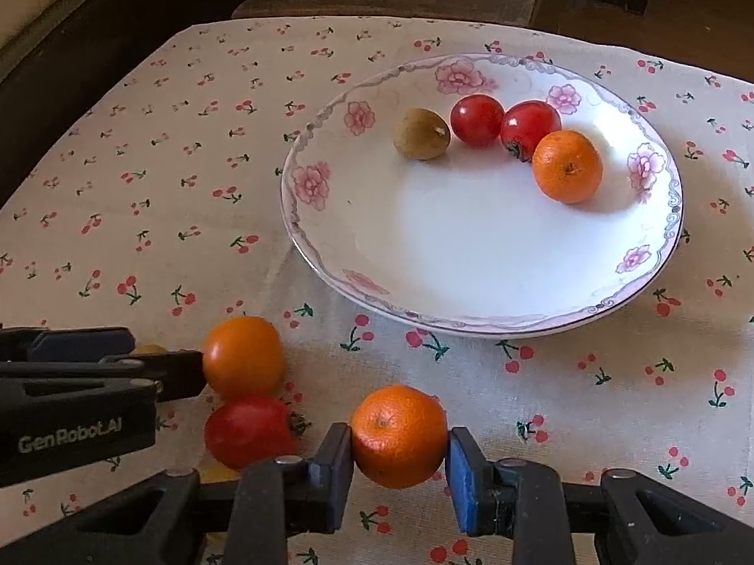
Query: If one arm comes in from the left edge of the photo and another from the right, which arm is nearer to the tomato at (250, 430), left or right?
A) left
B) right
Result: A)
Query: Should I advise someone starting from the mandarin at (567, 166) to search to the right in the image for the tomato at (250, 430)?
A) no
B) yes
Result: A)
